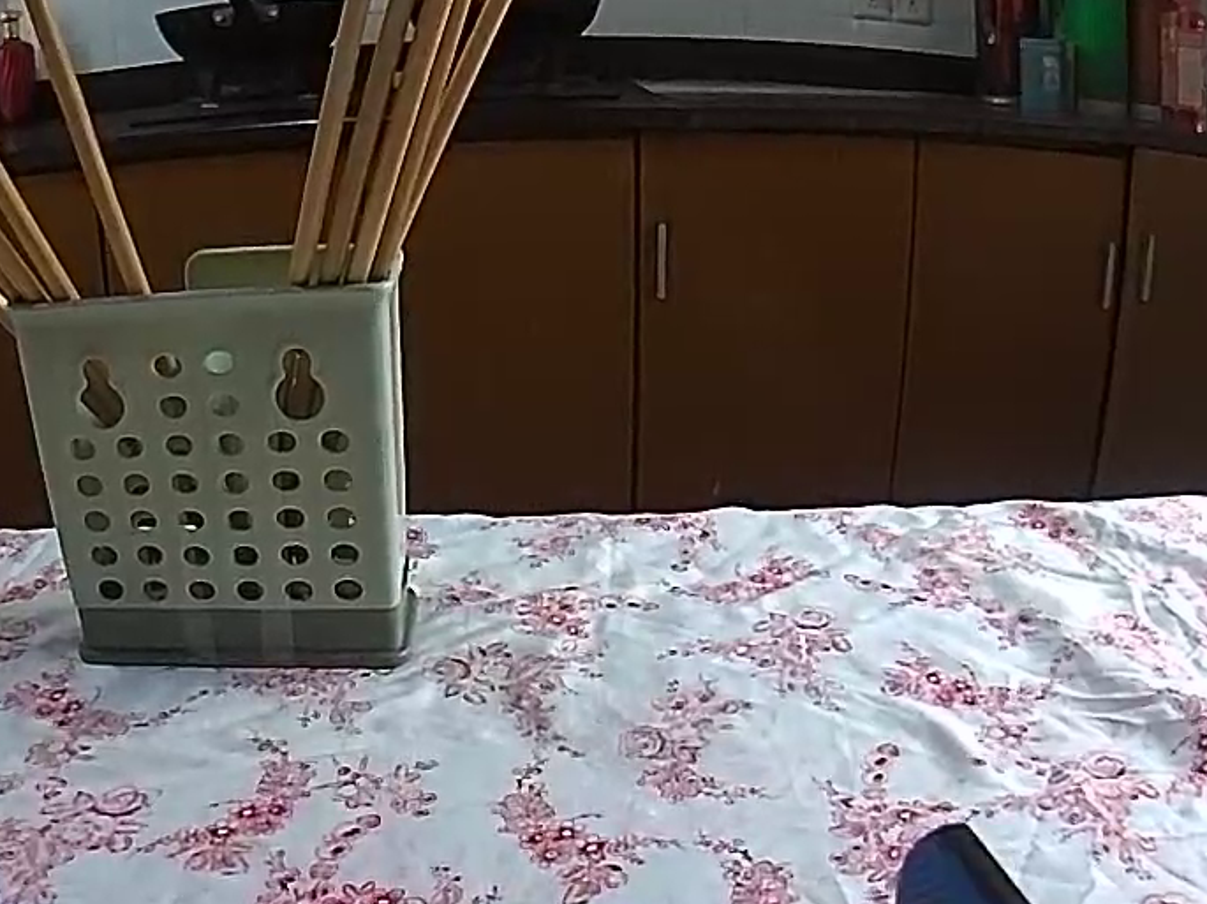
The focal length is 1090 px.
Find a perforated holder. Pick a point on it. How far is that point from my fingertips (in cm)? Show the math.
Where the fingertips would meet: pixel (458, 832), depth ≈ 12.9 cm
Perforated holder: pixel (221, 432), depth ≈ 35.9 cm
Ahead = object depth - fingertip depth = 35.9 - 12.9 = 23.0 cm
Right of the fingertips ≈ -7.8 cm
Down from the fingertips ≈ -7.0 cm
Total distance = sqrt(ahead^2 + right^2 + down^2) = sqrt(23.0^2 + (-7.8)^2 + (-7.0)^2) = 25.3 cm
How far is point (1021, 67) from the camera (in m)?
1.627
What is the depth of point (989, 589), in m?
0.431
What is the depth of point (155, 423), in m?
0.357
